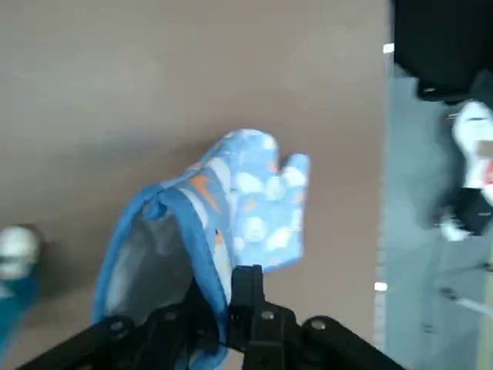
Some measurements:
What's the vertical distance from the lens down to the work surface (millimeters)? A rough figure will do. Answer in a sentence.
The camera is 466 mm above the work surface.
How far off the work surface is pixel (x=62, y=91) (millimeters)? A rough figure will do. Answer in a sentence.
Relative to the work surface, the height of pixel (x=62, y=91) is 0 mm.
